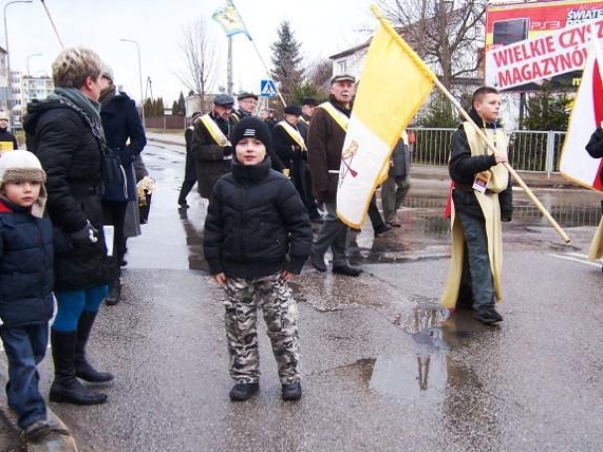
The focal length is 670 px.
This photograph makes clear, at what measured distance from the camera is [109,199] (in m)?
5.49

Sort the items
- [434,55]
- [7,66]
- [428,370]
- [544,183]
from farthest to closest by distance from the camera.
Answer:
[7,66], [434,55], [544,183], [428,370]

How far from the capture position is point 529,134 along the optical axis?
18901 millimetres

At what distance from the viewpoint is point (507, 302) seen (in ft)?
19.6

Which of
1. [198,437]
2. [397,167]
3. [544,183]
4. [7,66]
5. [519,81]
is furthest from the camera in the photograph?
[7,66]

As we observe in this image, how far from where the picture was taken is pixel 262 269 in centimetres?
381

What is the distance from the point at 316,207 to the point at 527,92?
13.3 meters

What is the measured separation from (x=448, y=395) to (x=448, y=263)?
3681 mm

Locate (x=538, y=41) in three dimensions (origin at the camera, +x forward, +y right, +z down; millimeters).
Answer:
(20135, 7126, -5552)

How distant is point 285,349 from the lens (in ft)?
12.7

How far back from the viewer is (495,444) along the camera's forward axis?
3.41 m

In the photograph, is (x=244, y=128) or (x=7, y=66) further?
(x=7, y=66)

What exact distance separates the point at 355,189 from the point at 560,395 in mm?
2281

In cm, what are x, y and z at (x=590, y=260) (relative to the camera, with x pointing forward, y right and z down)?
(761, 330, 39)

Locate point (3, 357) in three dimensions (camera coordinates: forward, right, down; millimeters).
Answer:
(4521, -2013, 889)

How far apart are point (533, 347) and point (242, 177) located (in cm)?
251

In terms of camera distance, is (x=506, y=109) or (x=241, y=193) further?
(x=506, y=109)

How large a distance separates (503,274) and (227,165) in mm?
3568

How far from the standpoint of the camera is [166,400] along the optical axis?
12.6 feet

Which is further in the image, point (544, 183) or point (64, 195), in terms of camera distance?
point (544, 183)

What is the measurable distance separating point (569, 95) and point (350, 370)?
735 inches

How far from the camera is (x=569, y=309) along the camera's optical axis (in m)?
5.78

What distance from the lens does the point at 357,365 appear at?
14.5ft
